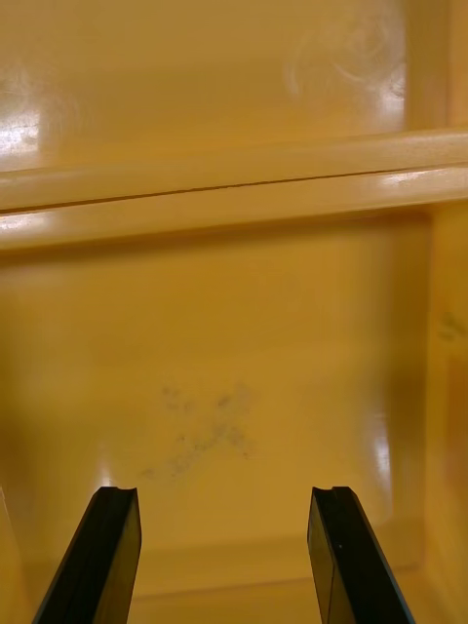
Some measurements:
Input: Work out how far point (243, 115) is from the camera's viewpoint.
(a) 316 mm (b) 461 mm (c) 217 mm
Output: (c)
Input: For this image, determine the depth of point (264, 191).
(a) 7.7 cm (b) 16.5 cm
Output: (b)
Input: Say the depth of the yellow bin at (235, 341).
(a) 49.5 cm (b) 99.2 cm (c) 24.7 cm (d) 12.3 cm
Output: (c)
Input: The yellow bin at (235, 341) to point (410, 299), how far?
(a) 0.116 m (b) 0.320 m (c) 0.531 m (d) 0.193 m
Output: (a)
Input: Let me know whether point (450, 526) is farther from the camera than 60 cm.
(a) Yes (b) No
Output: (b)
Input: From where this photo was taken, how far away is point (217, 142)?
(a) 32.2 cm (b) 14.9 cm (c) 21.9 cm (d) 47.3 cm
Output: (c)
